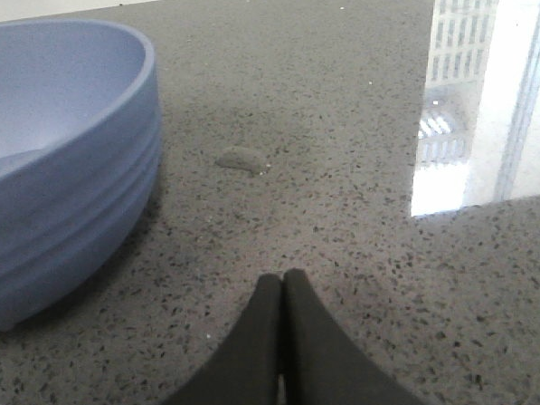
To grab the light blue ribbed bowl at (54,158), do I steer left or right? Left
